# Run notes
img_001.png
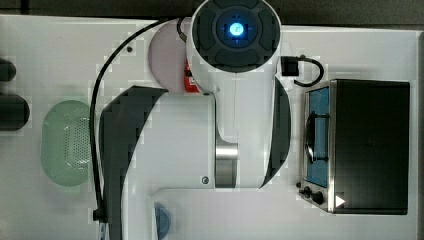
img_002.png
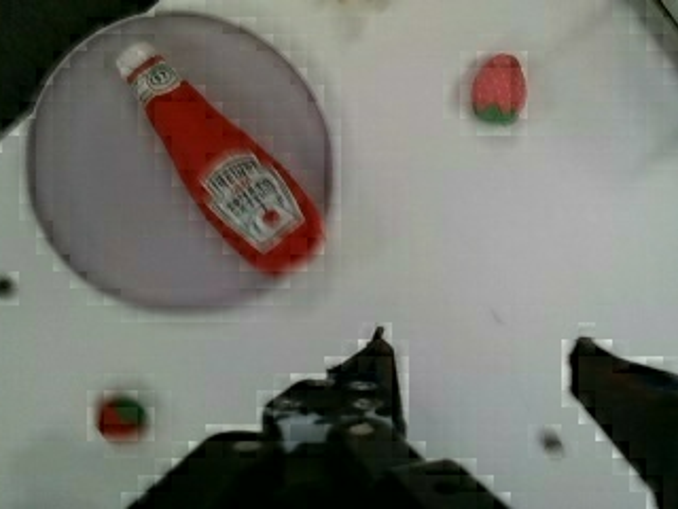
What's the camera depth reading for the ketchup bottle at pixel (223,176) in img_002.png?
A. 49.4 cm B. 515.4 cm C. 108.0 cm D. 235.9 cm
A. 49.4 cm
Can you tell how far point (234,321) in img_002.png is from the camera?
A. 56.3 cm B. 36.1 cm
A. 56.3 cm
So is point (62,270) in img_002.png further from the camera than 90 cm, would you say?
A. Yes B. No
B. No
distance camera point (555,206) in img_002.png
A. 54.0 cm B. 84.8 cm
A. 54.0 cm
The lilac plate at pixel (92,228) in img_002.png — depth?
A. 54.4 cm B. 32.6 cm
A. 54.4 cm
